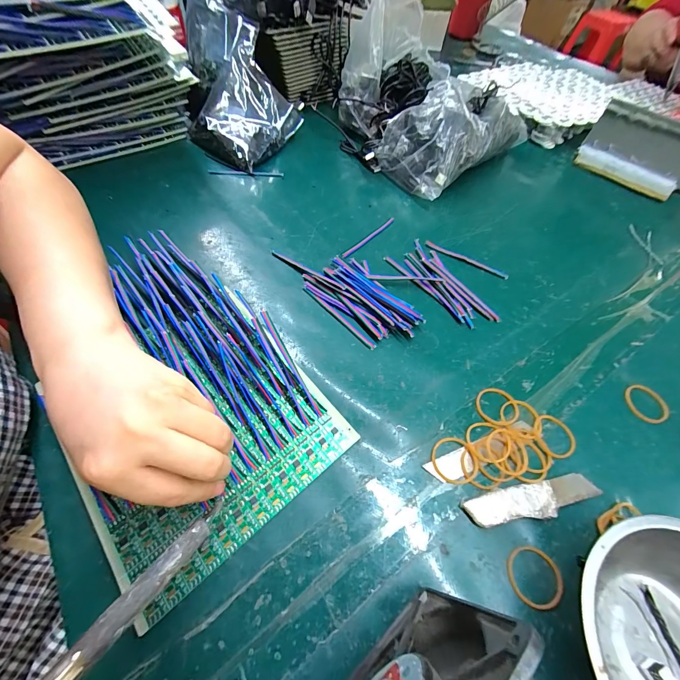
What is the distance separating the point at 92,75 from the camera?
0.35m

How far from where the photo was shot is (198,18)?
17.03 inches

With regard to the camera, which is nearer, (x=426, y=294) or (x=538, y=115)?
(x=426, y=294)

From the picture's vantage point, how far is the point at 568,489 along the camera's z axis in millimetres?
226

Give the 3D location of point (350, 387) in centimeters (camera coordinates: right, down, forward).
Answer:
(0.9, 4.0, 26.1)

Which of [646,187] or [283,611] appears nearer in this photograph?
[283,611]

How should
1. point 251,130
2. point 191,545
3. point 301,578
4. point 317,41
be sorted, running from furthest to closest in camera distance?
point 317,41 > point 251,130 > point 301,578 > point 191,545

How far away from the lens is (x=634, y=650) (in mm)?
182

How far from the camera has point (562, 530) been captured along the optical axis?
21.2cm

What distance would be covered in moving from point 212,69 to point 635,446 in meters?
0.66

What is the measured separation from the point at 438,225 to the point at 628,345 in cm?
23.4

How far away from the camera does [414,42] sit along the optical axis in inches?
18.78

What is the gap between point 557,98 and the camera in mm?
557

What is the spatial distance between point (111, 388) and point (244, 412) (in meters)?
0.09

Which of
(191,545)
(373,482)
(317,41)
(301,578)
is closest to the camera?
(191,545)

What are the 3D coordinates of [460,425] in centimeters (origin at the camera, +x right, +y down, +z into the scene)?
(9.6, 6.8, 24.9)

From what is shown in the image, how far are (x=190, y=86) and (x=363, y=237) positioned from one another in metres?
0.34

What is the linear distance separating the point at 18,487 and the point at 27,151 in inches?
10.38

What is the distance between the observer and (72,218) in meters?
0.24

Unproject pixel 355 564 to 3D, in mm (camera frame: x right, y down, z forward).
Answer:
(10, 141, 196)

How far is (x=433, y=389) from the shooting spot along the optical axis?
265 millimetres

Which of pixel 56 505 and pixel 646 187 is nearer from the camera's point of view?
pixel 56 505

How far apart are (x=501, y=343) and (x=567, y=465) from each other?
11.2 centimetres
